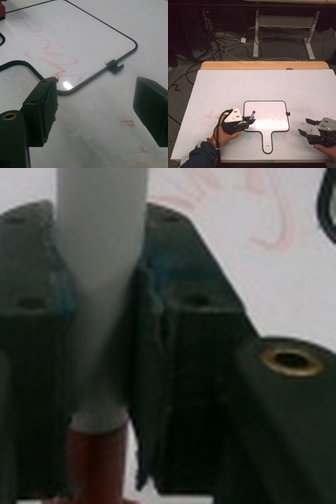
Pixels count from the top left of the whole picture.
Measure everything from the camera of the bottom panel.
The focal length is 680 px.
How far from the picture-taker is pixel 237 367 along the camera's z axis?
0.244 ft

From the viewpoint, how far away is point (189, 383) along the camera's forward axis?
0.259ft

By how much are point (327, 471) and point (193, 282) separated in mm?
32

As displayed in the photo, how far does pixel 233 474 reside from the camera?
0.261 feet

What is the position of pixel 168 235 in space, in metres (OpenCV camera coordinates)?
(0.000, -0.014, 0.098)

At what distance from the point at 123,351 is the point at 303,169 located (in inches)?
5.12

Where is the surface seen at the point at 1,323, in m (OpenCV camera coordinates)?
(-0.019, -0.001, 0.074)

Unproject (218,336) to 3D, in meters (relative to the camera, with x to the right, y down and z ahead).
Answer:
(0.005, 0.000, 0.079)

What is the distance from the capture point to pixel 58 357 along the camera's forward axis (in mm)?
76

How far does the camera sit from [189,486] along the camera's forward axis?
8.3 cm

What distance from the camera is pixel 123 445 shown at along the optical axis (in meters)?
0.10

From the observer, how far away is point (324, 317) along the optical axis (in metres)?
0.17

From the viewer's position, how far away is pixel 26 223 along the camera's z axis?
9.9cm

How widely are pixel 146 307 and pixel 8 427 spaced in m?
0.03

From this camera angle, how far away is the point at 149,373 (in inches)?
3.33
